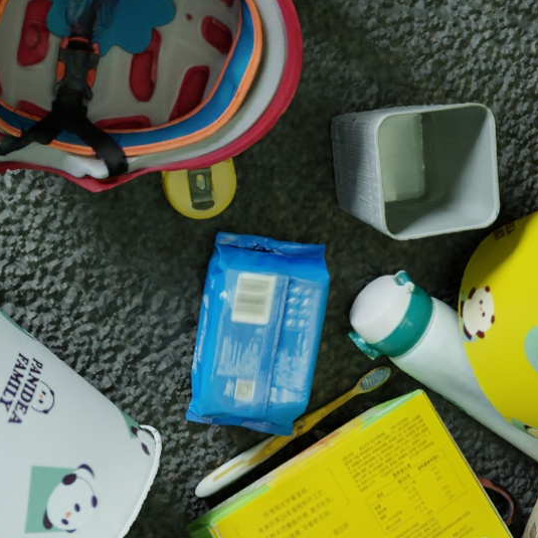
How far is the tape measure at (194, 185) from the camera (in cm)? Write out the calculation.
Opposite edges: (165, 196), (237, 183)
Physical span across the line of sight ≈ 5.6 cm
Span in pixels = √((237 - 165)² + (196 - 183)²) = 73 px
Focal length ≈ 920 px
Distance = focal length · physical span / span in pixels = 920 · 5.6 / 73 = 70.6 cm
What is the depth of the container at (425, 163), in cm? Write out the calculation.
Opposite edges: (333, 171), (497, 171)
Physical span across the line of sight ≈ 12.4 cm
Span in pixels = 497 - 333 = 164 px
Distance = focal length · physical span / span in pixels = 920 · 12.4 / 164 = 69.6 cm
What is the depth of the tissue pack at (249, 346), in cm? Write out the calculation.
Opposite edges: (272, 238), (241, 427)
Physical span across the line of sight ≈ 15.0 cm
Span in pixels = √((272 - 241)² + (427 - 238)²) = 192 px
Distance = focal length · physical span / span in pixels = 920 · 15.0 / 192 = 71.9 cm
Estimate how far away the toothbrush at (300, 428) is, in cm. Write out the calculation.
Opposite edges: (194, 494), (391, 369)
Physical span across the line of sight ≈ 19.1 cm
Span in pixels = √((391 - 194)² + (494 - 369)²) = 233 px
Distance = focal length · physical span / span in pixels = 920 · 19.1 / 233 = 75.4 cm
